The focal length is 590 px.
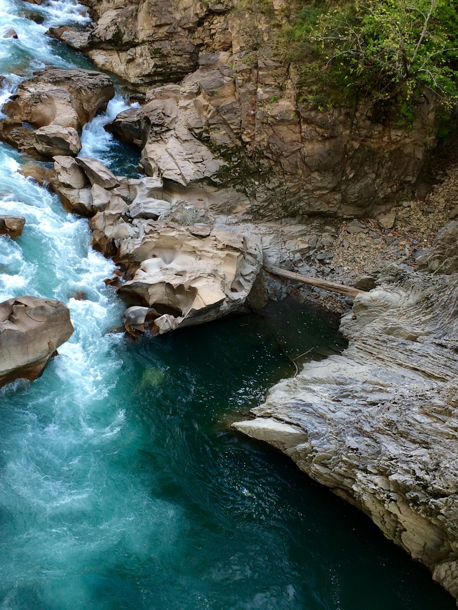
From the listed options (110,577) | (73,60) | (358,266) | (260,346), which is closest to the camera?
(110,577)

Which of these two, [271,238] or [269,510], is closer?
[269,510]

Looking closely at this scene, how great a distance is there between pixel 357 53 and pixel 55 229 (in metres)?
10.6

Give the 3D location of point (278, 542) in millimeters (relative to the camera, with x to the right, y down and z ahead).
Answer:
(934, 4530, 10982)

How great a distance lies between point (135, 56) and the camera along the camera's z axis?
2418cm

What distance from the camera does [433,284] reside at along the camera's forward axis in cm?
1534

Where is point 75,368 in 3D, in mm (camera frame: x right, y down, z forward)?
(-3484, 1448, 13259)

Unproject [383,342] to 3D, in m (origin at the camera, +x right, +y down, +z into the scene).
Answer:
(3.73, 0.92, 14.09)

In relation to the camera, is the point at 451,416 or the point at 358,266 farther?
the point at 358,266

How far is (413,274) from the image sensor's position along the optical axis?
1649 centimetres

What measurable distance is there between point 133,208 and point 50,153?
351cm

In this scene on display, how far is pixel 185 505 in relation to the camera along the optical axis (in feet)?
36.7

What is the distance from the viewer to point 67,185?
702 inches

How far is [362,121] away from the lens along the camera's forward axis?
19274 mm

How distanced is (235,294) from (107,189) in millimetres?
5554

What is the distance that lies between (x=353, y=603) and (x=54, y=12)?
86.7ft

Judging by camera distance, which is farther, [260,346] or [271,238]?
[271,238]

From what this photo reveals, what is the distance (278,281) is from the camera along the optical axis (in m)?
18.5

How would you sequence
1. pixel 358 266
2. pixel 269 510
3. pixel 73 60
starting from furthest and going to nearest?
pixel 73 60 > pixel 358 266 > pixel 269 510

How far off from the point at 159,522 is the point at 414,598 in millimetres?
4932

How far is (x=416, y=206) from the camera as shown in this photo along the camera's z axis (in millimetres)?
20248

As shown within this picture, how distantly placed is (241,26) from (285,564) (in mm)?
18153

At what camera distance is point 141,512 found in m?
10.8
